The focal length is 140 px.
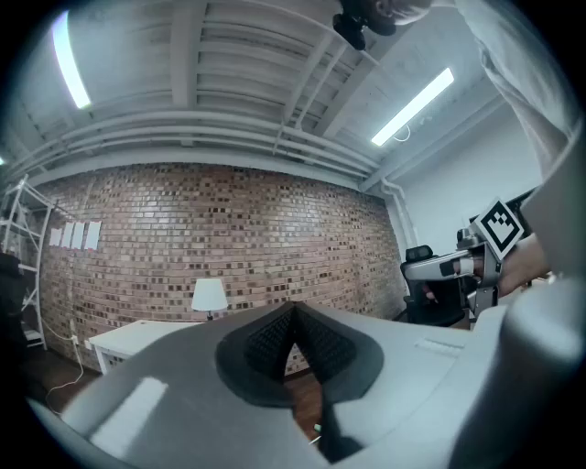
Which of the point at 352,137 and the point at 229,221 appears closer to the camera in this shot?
the point at 229,221

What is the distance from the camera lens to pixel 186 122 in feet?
3.804

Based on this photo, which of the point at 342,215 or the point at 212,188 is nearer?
the point at 212,188

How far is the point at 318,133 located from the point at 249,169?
1072mm

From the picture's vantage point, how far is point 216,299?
66.3cm

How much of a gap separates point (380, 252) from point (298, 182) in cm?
174.6

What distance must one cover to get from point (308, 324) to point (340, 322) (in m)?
0.027

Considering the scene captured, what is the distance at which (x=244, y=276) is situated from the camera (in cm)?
118.7

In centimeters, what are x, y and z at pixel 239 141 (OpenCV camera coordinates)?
(-60.2, -104.2, 133.3)

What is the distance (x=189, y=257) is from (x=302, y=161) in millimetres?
1930

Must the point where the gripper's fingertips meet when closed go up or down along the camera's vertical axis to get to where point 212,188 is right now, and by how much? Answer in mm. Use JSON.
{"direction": "up", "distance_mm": 536}

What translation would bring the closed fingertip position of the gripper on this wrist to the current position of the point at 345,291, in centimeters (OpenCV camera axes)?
(64.1, 66.2, 145.2)

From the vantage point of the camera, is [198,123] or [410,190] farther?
[410,190]

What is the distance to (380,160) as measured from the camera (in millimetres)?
2110

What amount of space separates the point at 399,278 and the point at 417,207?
4.416 ft

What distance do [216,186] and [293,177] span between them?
3.245ft

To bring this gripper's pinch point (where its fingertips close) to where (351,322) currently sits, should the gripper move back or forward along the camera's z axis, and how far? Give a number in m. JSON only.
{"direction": "back", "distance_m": 0.042}

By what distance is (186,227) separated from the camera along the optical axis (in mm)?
1092

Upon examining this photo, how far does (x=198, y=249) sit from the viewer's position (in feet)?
3.564

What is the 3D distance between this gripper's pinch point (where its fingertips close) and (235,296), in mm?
1217

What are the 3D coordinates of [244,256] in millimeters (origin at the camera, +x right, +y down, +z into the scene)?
(-446, 218, 1240)

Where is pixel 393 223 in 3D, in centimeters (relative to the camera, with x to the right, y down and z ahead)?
(213.2, -22.5, 255.0)

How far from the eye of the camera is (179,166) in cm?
121.1

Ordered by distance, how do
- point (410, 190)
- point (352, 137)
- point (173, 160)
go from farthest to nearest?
point (410, 190) > point (352, 137) > point (173, 160)

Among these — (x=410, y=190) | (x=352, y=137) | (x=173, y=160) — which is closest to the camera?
(x=173, y=160)

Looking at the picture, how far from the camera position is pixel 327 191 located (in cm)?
198.3

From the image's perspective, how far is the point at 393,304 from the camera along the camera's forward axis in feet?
6.102
